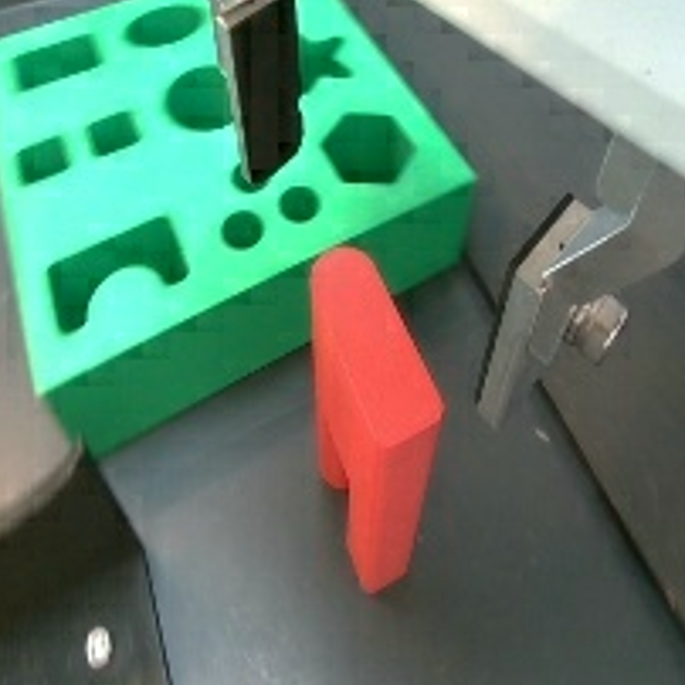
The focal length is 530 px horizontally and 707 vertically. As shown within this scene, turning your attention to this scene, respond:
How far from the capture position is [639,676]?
218 millimetres

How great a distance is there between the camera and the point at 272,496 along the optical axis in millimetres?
255

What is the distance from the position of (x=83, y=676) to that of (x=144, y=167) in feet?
0.621

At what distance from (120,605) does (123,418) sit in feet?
0.218

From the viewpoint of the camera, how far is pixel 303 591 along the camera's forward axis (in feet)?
0.767

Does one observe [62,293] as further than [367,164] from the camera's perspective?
No

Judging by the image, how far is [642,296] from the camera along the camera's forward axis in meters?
0.248

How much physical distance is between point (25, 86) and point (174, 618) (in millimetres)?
283

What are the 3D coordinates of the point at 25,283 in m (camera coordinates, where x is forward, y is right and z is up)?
(0.250, -0.150, 0.021)

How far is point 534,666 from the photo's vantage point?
0.220 metres

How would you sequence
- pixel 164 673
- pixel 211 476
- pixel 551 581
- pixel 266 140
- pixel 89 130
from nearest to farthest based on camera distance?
pixel 266 140 → pixel 164 673 → pixel 551 581 → pixel 211 476 → pixel 89 130

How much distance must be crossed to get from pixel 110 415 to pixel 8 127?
0.154 metres

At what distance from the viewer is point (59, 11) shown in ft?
1.509

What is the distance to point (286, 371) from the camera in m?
0.289

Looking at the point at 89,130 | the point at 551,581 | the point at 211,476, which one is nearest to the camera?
the point at 551,581

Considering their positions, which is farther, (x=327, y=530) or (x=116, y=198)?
(x=116, y=198)

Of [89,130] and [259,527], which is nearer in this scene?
[259,527]

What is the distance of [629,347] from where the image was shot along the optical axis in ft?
0.818

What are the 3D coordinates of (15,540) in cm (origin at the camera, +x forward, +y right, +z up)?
(19.0, -11.8, -5.4)

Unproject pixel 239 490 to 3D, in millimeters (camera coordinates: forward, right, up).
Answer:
(256, -50, -54)

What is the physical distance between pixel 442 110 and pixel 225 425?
0.675 feet

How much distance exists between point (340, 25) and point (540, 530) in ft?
0.889

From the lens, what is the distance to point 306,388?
0.284 metres
